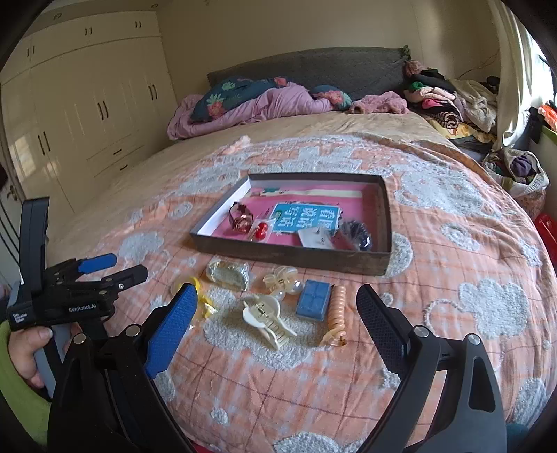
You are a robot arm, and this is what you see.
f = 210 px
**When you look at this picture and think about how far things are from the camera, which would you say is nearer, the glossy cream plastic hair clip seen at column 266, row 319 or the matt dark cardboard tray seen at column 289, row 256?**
Of the glossy cream plastic hair clip seen at column 266, row 319 and the matt dark cardboard tray seen at column 289, row 256, the camera is closer to the glossy cream plastic hair clip.

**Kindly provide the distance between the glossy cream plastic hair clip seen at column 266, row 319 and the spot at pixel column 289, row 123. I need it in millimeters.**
The Euclidean distance from the glossy cream plastic hair clip seen at column 266, row 319 to the spot at pixel column 289, row 123 measures 1223 millimetres.

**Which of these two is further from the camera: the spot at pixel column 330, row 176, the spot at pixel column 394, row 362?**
Checking the spot at pixel column 330, row 176 against the spot at pixel column 394, row 362, the farther from the camera turns out to be the spot at pixel column 330, row 176.

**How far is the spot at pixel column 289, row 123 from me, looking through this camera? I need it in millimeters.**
The spot at pixel column 289, row 123 sits 1183 millimetres from the camera.

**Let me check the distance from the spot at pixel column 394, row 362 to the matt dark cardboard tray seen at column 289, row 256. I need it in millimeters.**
From the spot at pixel column 394, row 362 to the matt dark cardboard tray seen at column 289, row 256 it is 218 millimetres.

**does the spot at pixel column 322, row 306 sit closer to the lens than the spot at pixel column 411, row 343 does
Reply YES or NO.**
NO

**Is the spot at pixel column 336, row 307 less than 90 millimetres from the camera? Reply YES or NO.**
NO

